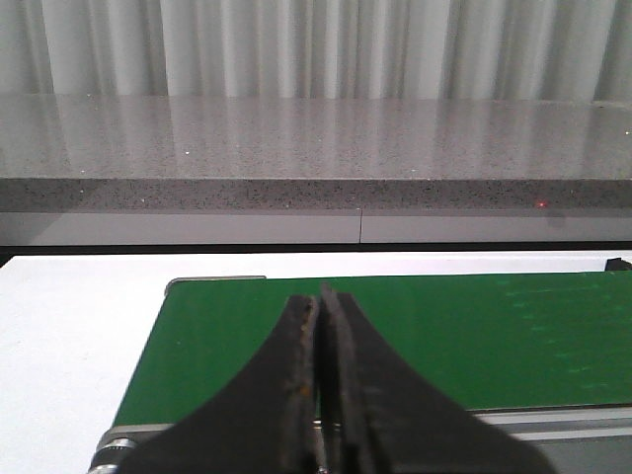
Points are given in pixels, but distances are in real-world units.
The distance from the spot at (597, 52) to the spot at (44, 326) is 1.132 m.
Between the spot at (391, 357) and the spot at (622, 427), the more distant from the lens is the spot at (622, 427).
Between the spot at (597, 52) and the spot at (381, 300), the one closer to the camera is the spot at (381, 300).
